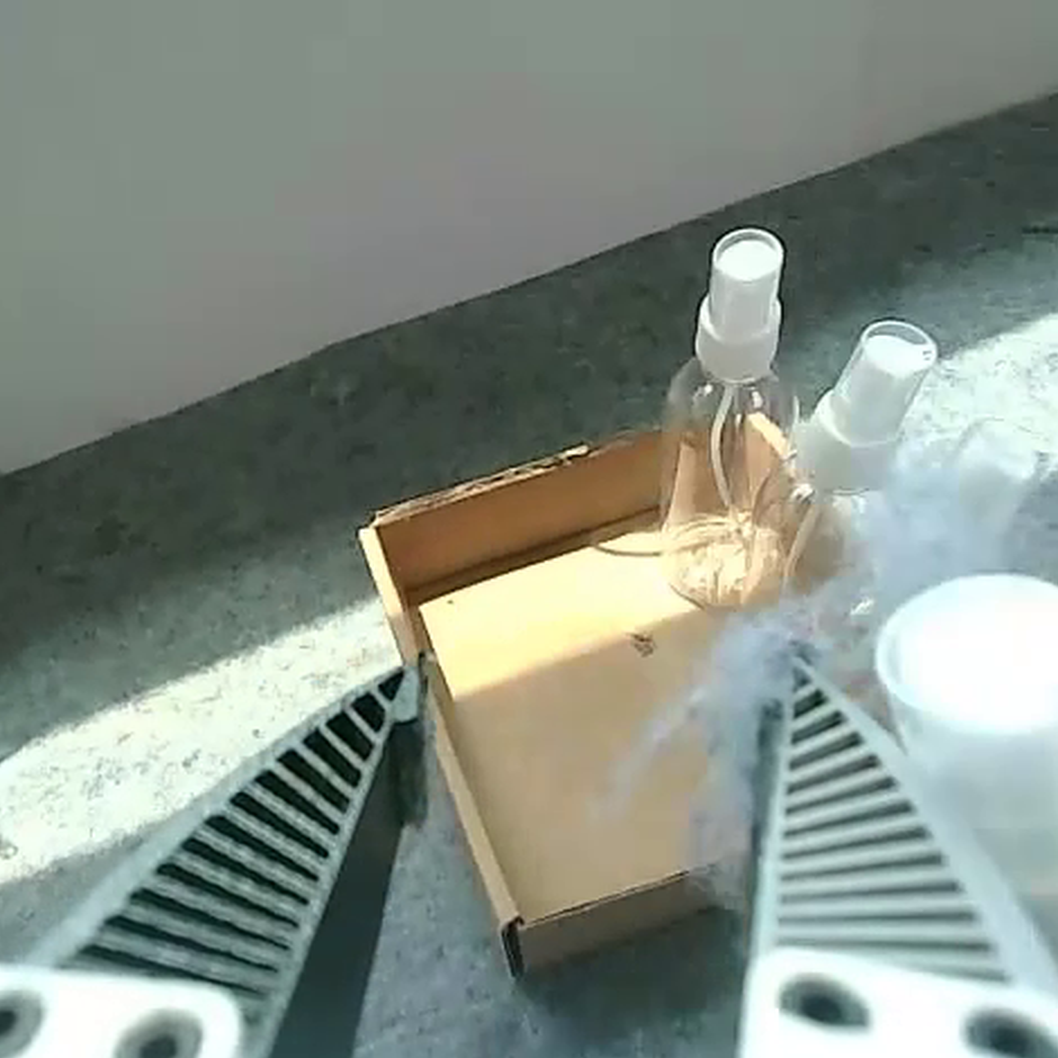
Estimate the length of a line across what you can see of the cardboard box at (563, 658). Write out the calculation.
Physical span ≈ 16.1 cm
Edges: (504, 473), (649, 926)
Apparent span = √((649 − 504)² + (926 − 473)²) = 476 px
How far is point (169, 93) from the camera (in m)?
0.38
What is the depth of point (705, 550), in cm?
36.0
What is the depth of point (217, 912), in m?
0.09
